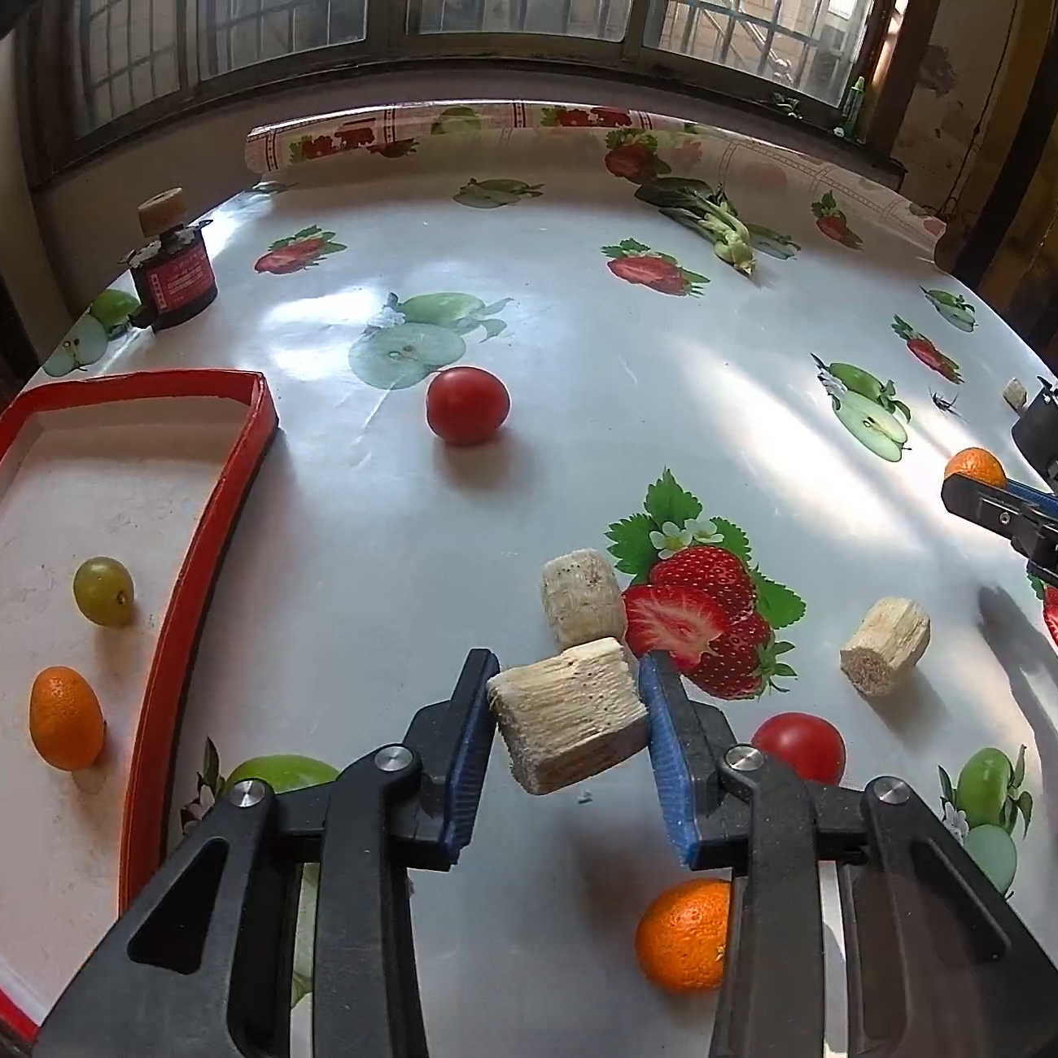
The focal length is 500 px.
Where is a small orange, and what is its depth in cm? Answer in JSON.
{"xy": [680, 942], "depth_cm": 9.1}
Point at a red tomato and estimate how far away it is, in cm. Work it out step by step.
Pixel: (468, 402)
Endpoints: (426, 405), (509, 405)
Size in pixels = 509 - 426 = 83 px
Physical size ≈ 3.3 cm
Depth = focal length × physical size / size in pixels = 500 × 3.3 / 83 = 19.9 cm
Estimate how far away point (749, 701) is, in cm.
15.7
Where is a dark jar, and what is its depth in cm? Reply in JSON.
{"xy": [174, 281], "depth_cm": 21.9}
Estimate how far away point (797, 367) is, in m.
0.276
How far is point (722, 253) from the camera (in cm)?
35.2
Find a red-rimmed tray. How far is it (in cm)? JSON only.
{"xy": [233, 479], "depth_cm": 15.4}
